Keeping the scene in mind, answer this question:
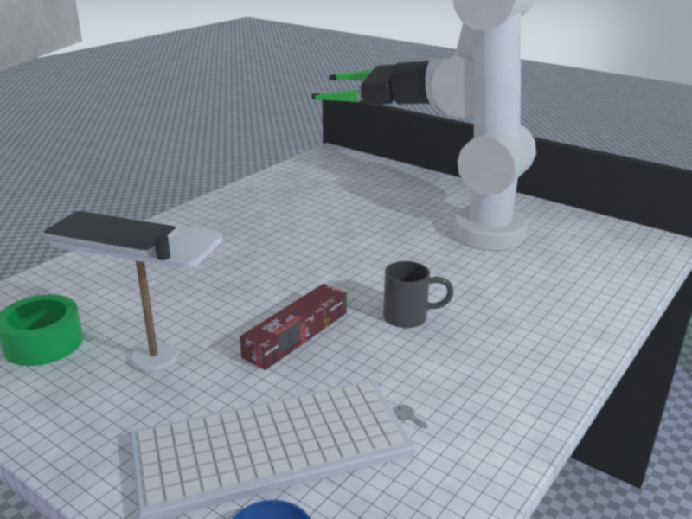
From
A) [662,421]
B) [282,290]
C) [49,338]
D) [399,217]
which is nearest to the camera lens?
[49,338]

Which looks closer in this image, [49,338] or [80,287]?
[49,338]

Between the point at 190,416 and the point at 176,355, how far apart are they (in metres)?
0.120

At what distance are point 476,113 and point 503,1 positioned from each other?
189 mm

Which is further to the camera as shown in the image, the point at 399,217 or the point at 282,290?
the point at 399,217

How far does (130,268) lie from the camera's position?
1.172m

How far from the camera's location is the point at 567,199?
1.405m

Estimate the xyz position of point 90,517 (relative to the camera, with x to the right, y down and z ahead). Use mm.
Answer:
(-260, 263, 719)

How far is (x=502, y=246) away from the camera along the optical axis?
123.0cm

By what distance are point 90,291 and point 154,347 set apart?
230mm

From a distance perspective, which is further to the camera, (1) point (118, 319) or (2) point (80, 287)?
(2) point (80, 287)

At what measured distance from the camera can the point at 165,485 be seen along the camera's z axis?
735 mm

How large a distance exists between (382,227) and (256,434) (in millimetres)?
601

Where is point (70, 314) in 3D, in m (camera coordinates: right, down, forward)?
(-0.375, 0.075, 0.962)

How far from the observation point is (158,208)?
112.44 inches

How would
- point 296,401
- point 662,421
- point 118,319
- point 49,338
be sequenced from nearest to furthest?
point 296,401 < point 49,338 < point 118,319 < point 662,421

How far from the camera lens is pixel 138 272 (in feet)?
2.901

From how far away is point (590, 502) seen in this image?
5.017 feet

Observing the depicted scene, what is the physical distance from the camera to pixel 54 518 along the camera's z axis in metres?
0.741

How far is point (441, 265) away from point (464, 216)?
0.448ft

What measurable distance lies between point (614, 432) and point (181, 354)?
1.031 metres

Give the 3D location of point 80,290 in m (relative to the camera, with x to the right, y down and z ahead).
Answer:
(-0.418, 0.048, 1.110)

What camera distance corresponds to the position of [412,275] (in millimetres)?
1051
